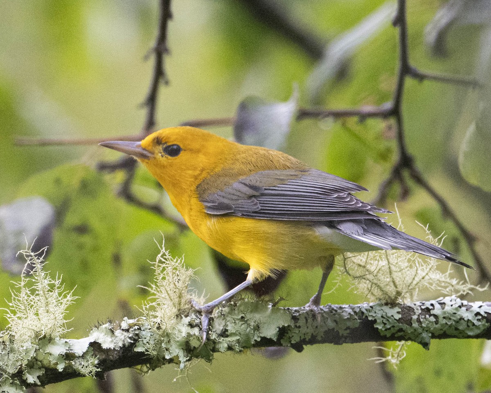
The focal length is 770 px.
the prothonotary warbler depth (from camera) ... 26.3 cm.
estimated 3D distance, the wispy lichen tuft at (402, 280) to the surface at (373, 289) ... 1.0 cm.
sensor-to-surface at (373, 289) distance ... 24.9 cm.
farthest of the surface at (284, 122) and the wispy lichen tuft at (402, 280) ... The surface at (284, 122).
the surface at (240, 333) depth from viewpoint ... 23.3 cm.
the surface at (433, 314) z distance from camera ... 24.1 cm.
